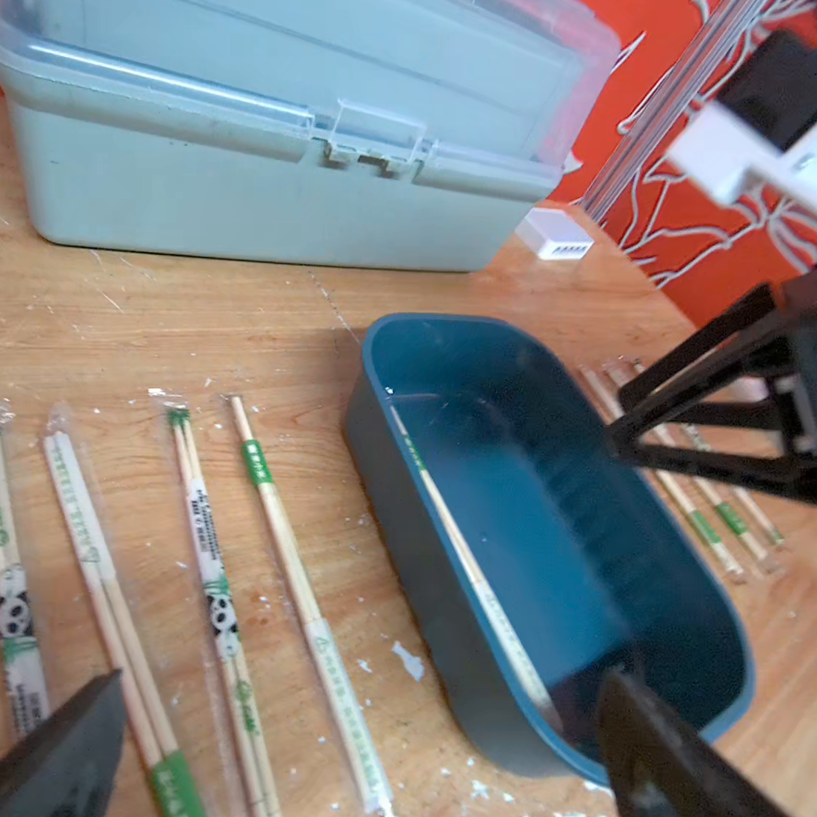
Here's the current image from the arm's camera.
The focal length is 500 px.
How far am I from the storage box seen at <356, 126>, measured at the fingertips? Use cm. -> roughly 31.8 centimeters
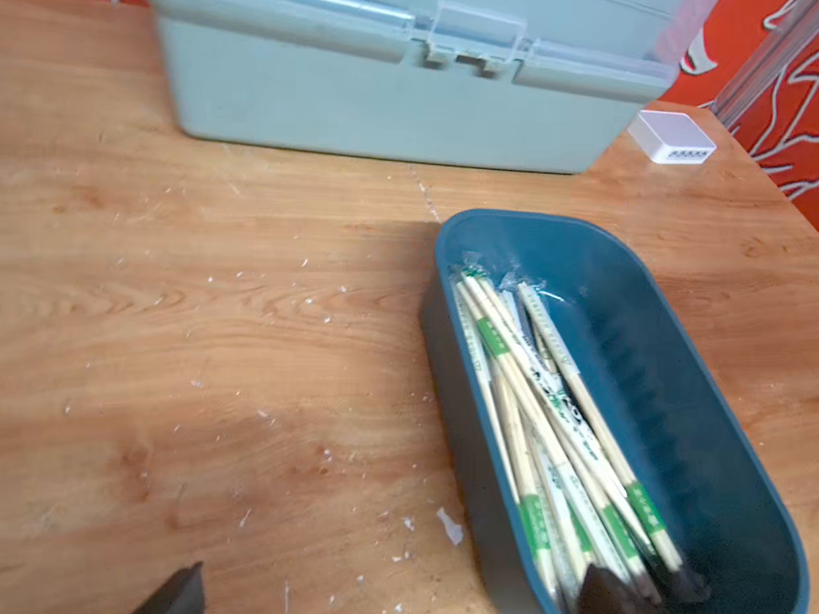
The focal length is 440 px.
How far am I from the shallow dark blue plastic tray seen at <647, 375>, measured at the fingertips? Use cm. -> roughly 27.7 centimeters
